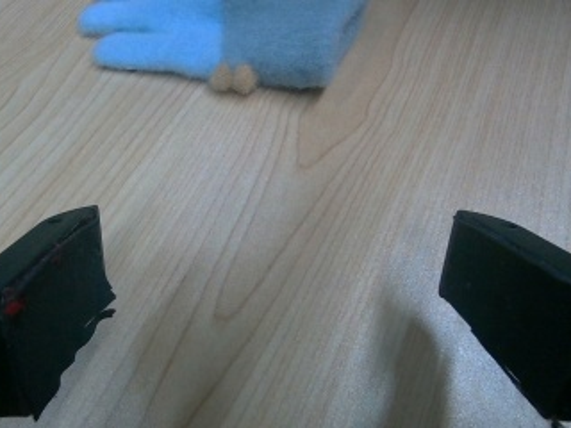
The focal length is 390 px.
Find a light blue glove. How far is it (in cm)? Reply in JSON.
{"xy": [241, 43], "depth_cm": 14.9}
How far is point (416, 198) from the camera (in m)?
0.125
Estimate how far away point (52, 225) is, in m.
0.084
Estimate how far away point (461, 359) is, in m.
0.100
